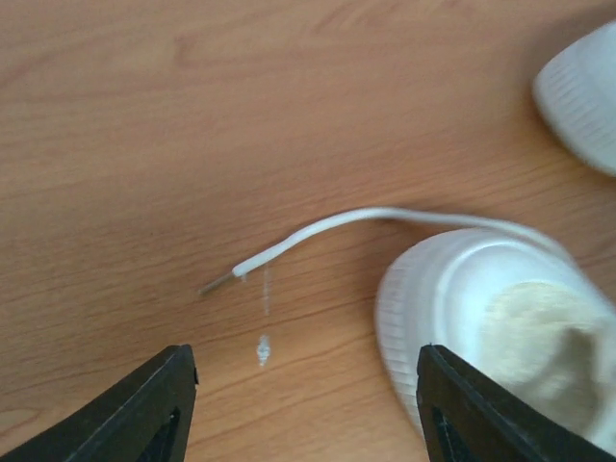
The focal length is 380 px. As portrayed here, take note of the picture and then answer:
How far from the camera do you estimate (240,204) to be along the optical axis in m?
0.195

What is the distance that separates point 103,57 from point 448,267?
0.214 meters

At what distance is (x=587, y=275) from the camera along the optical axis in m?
0.204

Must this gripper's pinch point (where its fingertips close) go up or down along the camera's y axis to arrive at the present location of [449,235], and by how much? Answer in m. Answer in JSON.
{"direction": "up", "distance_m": 0.033}

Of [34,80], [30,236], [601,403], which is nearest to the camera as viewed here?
[601,403]

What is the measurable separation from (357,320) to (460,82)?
0.163 meters

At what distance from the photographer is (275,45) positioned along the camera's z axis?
22.7 centimetres

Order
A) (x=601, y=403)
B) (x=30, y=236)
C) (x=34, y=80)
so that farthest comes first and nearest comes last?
(x=34, y=80) → (x=30, y=236) → (x=601, y=403)

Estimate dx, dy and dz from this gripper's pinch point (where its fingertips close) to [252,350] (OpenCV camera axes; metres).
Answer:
(-0.025, 0.020, 0.079)

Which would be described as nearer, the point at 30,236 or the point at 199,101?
the point at 30,236

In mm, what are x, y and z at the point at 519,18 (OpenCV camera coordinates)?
(148, -147, 256)

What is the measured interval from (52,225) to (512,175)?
248 mm

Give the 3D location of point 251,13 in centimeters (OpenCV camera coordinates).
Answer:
(-3.3, -13.6, 23.2)

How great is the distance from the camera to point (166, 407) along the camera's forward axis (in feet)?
0.269

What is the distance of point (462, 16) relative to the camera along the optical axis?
0.250m

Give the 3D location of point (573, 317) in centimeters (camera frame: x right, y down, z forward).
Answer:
(10.9, 3.4, 15.1)

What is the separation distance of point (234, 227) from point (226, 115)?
0.215ft

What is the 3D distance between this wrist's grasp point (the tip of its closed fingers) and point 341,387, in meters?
0.089

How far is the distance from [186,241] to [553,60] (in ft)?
0.766

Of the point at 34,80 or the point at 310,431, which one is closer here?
the point at 310,431

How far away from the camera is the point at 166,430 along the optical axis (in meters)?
0.083

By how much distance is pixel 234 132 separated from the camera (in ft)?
0.677

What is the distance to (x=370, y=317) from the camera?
0.185 meters

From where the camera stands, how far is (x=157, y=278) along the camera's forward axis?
179 mm

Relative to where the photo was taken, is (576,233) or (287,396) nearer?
(287,396)

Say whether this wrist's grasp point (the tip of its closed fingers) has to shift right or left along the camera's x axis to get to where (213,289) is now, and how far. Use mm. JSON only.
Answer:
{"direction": "left", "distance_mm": 44}

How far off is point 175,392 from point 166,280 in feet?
0.329
